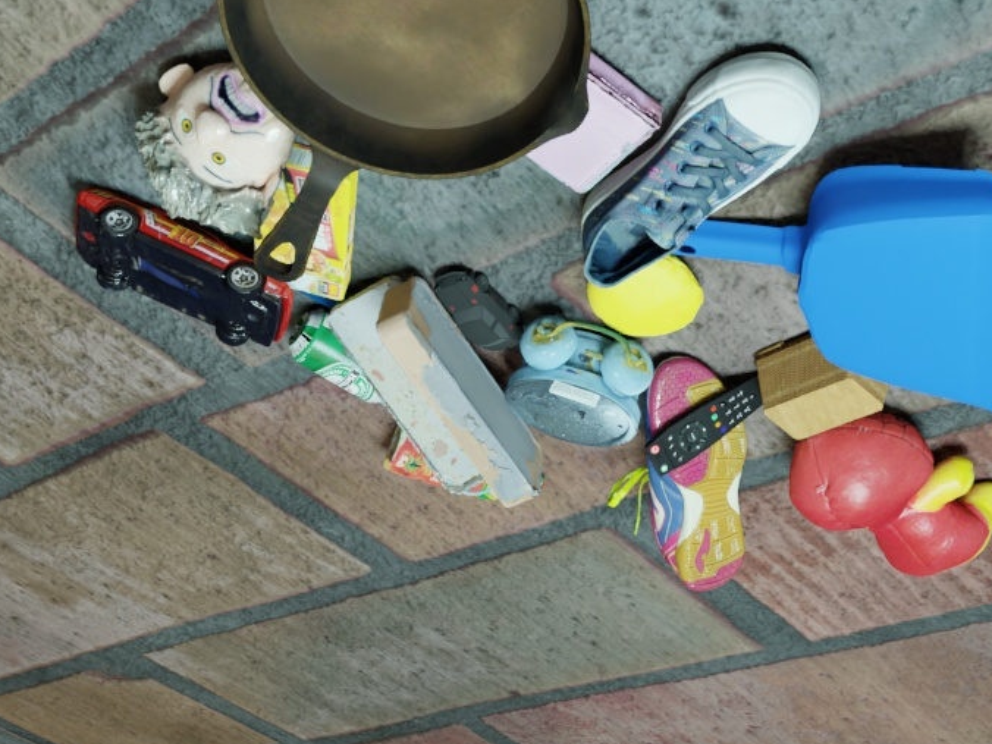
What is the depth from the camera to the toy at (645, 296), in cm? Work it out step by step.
Opposite edges: (595, 315), (701, 285)
Real size across the line of sight ≈ 8.7 cm
Size in pixels = √((701 − 595)² + (315 − 285)²) = 110 px
Focal length ≈ 1350 px
Distance from the camera = focal length × real size ÷ size in pixels = 1350 × 8.7 ÷ 110 = 106.8 cm
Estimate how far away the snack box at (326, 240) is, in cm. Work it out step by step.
Opposite edges: (307, 145), (307, 295)
Real size across the line of sight ≈ 11.9 cm
Size in pixels = 295 − 145 = 150 px
Distance from the camera = focal length × real size ÷ size in pixels = 1350 × 11.9 ÷ 150 = 107.1 cm
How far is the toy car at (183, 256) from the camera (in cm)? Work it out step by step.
Opposite edges: (74, 221), (291, 321)
Real size across the line of sight ≈ 19.6 cm
Size in pixels = √((291 − 74)² + (321 − 221)²) = 239 px
Distance from the camera = focal length × real size ÷ size in pixels = 1350 × 19.6 ÷ 239 = 110.7 cm
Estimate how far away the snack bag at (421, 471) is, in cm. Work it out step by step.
Opposite edges: (394, 436), (494, 498)
Real size across the line of sight ≈ 11.5 cm
Size in pixels = √((494 − 394)² + (498 − 436)²) = 118 px
Distance from the camera = focal length × real size ÷ size in pixels = 1350 × 11.5 ÷ 118 = 131.6 cm
